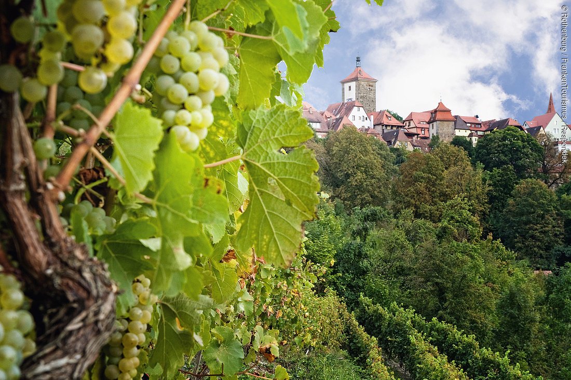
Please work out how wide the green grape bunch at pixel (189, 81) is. 9.4 cm
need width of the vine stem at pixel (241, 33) 0.3 cm
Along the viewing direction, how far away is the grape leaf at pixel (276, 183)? 82.8 cm
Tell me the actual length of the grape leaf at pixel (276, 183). 18.8 cm
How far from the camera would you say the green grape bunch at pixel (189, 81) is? 79.5 cm
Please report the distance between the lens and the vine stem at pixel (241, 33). 81.4 cm
